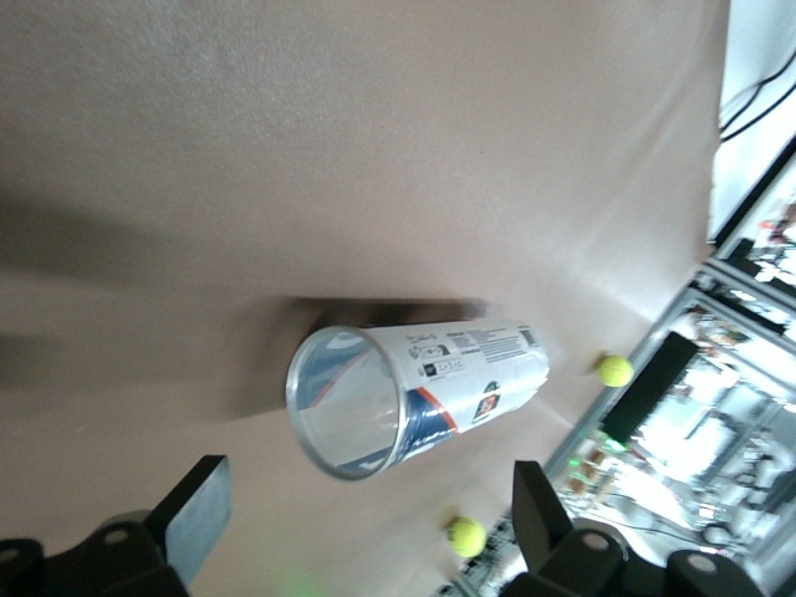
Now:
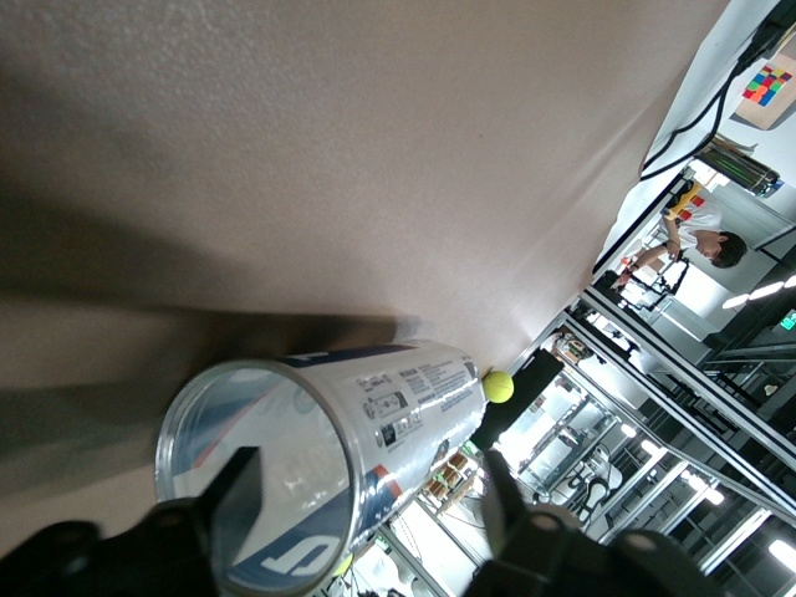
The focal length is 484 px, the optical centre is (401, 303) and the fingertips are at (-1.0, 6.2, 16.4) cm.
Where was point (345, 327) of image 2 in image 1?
[410, 307]
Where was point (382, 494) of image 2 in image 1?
[434, 419]
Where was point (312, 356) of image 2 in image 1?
[381, 324]
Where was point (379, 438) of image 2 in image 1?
[421, 371]
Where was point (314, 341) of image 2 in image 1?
[389, 317]
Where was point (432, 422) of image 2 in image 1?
[475, 368]
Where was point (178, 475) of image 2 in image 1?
[302, 410]
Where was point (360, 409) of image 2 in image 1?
[406, 352]
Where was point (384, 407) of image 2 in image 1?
[428, 353]
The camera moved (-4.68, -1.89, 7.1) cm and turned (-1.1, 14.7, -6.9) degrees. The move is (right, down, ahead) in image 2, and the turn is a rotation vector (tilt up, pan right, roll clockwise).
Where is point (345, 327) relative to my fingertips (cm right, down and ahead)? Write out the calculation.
Match in image 1: (410, 307)
Lens distortion: small
With the camera's turn undone = (410, 307) rotated by (1.1, -14.7, 6.9) degrees = (284, 291)
Shift in x = 284 - 345 = -61 px
Pixels from centre = 284 - 401 = -117 px
Depth = (focal length * move right - pixels from centre * move ahead) / shift = (484 * (-4.68) - (-117) * 7.1) / (-61) = (-2265.12 - (-830.7)) / (-61) = -1434.42 / (-61) = 23.5 cm
Right of the camera = (x - centre x) * depth / focal length = (345 - 401) * 23.5 / 484 = -2.7 cm
Down from the camera = (y - centre y) * depth / focal length = (327 - 303) * 23.5 / 484 = 1.2 cm
Offset = (right, down, depth) - fingertips = (-2.7, 1.2, 23.5) - (-1.0, 6.2, 16.4) = (-1.7, -5.0, 7.1) cm
Is that point where the fingertips would close? no
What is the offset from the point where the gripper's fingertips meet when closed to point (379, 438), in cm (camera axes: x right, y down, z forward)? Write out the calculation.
Match in image 1: (421, 371)
Lens distortion: small
With the camera's turn undone = (421, 371) rotated by (1.1, -14.7, 6.9) degrees = (288, 357)
Shift in x = 288 - 379 = -91 px
Pixels from centre = 288 - 401 = -113 px
Depth = (focal length * move right - pixels from centre * move ahead) / shift = (484 * (-4.68) - (-113) * 7.1) / (-91) = (-2265.12 - (-802.3)) / (-91) = -1462.82 / (-91) = 16.1 cm
Right of the camera = (x - centre x) * depth / focal length = (379 - 401) * 16.1 / 484 = -0.7 cm
Down from the camera = (y - centre y) * depth / focal length = (438 - 303) * 16.1 / 484 = 4.5 cm
Offset = (right, down, depth) - fingertips = (-0.7, 4.5, 16.1) - (-1.0, 6.2, 16.4) = (0.3, -1.7, -0.3) cm
Is that point where the fingertips would close? maybe
